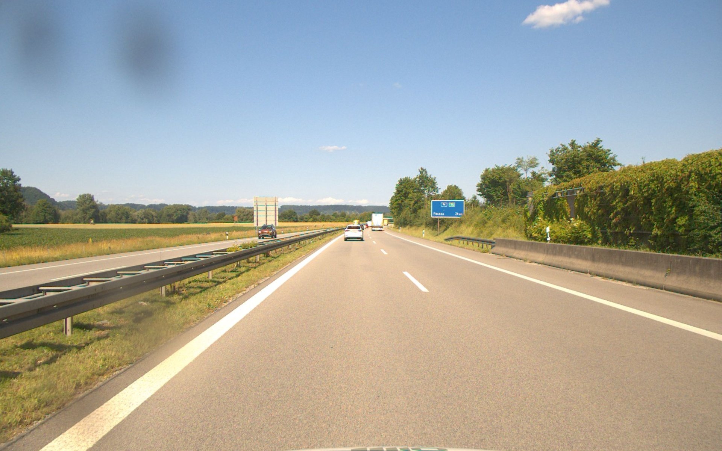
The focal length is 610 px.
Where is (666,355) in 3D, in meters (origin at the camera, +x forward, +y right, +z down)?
(7.26, 3.59, 1.53)

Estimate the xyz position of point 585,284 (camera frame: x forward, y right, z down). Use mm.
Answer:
(16269, 5862, 1609)

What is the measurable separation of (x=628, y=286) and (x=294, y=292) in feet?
29.5

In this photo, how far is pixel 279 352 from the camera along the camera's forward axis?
23.5ft

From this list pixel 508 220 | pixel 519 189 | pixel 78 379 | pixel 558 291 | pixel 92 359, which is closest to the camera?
pixel 78 379

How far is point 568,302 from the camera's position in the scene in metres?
12.3

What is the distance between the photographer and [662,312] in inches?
439

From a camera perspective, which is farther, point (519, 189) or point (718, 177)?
point (519, 189)

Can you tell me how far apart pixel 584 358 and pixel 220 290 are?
837cm

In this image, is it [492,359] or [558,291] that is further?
[558,291]

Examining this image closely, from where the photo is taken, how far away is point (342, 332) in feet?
27.9

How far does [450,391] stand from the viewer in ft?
18.4

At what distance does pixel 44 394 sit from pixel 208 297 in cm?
701

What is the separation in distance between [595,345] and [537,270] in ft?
45.6

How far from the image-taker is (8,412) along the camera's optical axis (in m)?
4.73

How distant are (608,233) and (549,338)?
16517mm

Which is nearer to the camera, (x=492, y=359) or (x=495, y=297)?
(x=492, y=359)

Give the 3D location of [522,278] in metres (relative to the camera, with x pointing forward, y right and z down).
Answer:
(17.75, 4.56, 1.58)

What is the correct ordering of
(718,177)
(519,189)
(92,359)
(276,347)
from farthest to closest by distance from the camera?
(519,189)
(718,177)
(276,347)
(92,359)

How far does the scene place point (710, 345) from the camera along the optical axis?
796 centimetres

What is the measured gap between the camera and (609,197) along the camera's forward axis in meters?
23.0

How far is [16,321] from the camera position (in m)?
6.00

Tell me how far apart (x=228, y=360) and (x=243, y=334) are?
1591 mm
